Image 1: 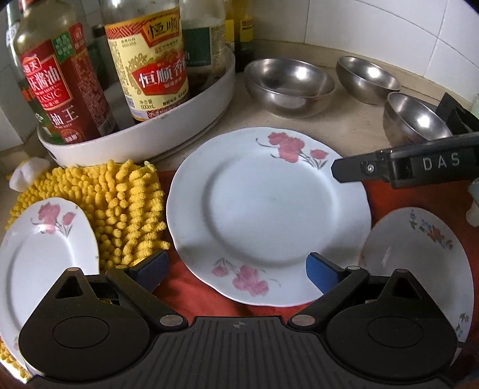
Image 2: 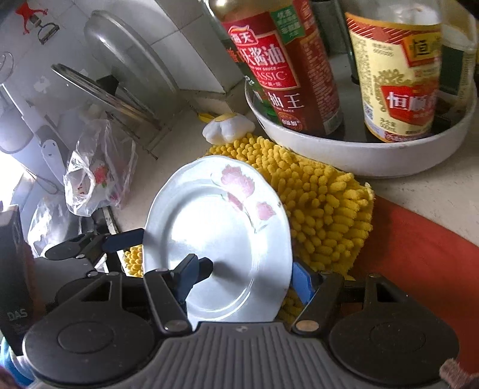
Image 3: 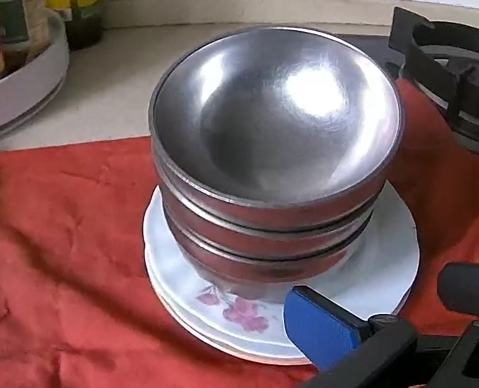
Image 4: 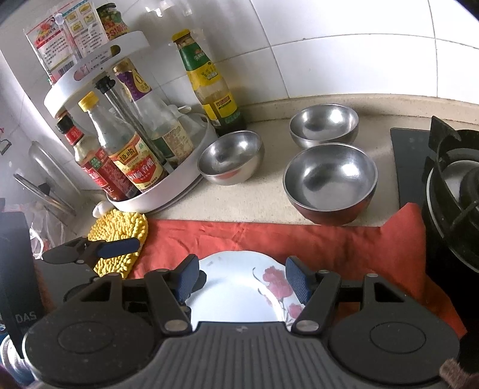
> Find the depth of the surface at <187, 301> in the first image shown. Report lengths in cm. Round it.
15
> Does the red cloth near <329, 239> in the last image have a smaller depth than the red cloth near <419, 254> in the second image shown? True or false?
false
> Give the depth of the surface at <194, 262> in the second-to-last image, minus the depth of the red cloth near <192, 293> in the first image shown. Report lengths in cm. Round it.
7
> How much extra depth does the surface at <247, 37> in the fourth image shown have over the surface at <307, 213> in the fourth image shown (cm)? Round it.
12
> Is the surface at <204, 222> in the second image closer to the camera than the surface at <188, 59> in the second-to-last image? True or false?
true
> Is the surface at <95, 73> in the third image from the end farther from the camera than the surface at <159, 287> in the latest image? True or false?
true
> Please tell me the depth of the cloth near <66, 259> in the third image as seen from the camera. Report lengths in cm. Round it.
30
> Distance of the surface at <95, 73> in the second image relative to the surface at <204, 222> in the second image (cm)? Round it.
39
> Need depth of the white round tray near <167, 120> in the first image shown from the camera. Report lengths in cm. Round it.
19
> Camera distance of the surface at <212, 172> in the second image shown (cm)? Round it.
17
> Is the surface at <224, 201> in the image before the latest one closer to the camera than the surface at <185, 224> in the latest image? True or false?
true
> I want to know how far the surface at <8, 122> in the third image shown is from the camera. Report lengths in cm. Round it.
41
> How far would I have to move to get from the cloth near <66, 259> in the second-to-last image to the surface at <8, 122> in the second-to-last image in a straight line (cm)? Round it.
19
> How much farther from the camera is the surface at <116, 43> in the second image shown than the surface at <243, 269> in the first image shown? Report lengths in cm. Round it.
6
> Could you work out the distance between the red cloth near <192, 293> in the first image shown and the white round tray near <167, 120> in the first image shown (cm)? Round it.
15
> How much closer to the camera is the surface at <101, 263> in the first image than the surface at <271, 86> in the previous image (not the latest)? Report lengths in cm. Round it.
9
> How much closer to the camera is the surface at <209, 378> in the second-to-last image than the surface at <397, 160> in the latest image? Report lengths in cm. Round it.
4
